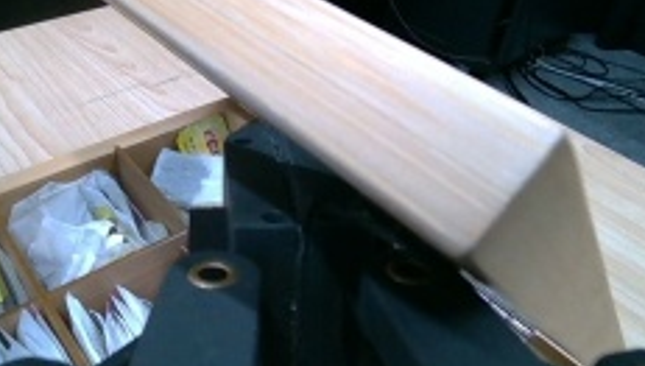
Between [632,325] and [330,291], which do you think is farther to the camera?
[632,325]

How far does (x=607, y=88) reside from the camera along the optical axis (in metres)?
1.972

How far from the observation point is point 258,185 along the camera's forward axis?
0.091m

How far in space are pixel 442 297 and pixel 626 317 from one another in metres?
0.343

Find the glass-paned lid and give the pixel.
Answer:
(302, 74)

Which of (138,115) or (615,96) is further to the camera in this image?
(615,96)

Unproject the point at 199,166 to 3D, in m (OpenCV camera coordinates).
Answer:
(-0.067, -0.009, 0.323)

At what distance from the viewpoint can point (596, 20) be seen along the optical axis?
217.0 cm

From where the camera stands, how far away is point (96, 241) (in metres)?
0.256

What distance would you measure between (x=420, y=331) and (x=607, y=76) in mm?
2189

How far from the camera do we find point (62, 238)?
0.262 meters

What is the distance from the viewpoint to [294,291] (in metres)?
0.083

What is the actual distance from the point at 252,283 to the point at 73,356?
16.9 centimetres

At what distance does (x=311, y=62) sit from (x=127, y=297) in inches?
7.93

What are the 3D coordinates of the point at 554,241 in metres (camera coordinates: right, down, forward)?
(0.025, 0.006, 0.072)

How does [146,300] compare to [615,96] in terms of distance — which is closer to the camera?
[146,300]

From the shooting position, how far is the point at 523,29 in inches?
70.64

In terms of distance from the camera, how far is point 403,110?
0.067m
